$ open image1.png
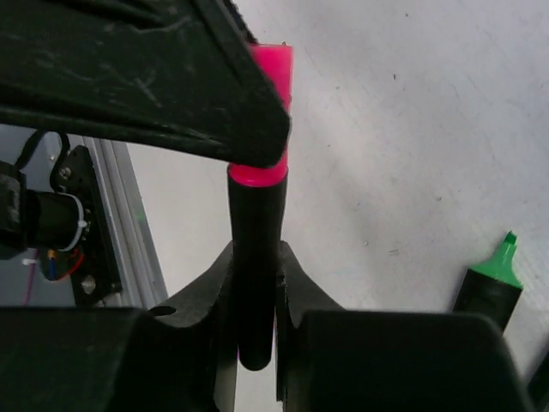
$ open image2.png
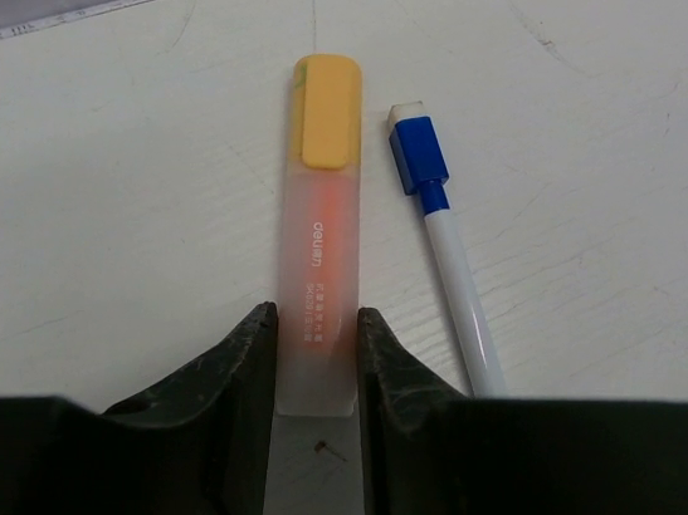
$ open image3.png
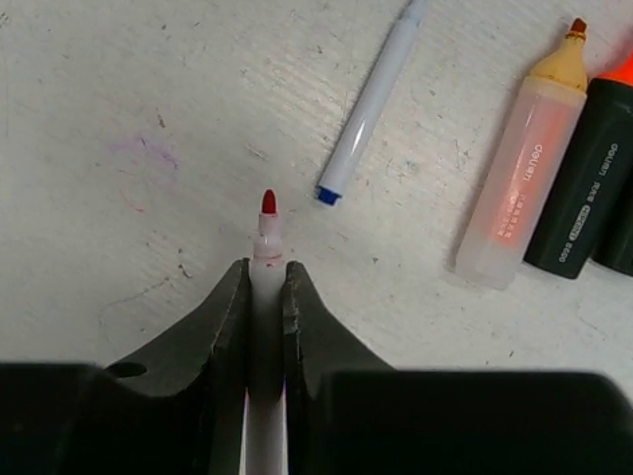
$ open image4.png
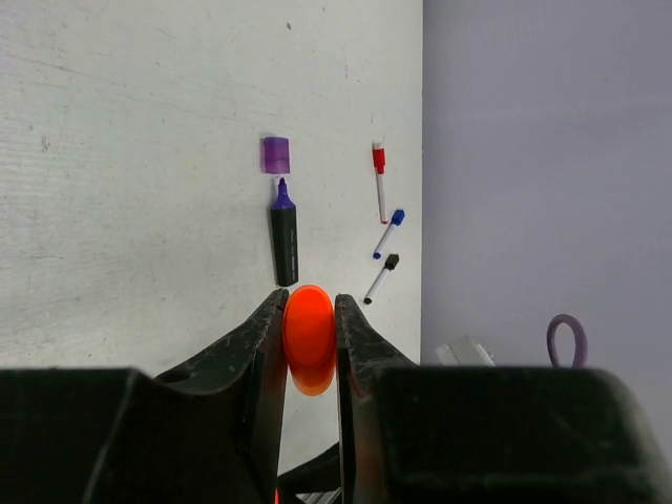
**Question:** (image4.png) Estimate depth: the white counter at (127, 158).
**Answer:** 9.9 inches

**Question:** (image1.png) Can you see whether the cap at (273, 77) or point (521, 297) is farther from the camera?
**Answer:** point (521, 297)

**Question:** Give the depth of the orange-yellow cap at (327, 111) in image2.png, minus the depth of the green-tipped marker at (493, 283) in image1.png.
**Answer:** -1.0 inches

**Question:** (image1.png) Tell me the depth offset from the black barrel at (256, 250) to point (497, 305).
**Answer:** 3.3 inches

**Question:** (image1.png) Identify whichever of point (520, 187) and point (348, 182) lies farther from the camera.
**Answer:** point (348, 182)

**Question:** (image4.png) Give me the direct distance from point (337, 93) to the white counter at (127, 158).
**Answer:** 10.9 inches

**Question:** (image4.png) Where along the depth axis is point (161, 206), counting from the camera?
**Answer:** 10.8 inches

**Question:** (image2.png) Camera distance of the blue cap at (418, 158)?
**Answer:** 6.3 inches

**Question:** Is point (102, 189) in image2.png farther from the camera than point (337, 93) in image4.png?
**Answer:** no

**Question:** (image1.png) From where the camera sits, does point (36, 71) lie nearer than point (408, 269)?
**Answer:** yes

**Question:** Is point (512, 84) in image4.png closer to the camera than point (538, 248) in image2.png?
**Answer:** no

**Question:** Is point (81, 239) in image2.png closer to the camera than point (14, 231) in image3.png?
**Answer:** yes

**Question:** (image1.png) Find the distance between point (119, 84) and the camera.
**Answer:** 2.5 inches

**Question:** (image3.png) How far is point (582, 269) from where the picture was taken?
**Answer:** 8.6 inches

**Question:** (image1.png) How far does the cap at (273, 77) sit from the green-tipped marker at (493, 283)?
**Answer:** 6.9 inches

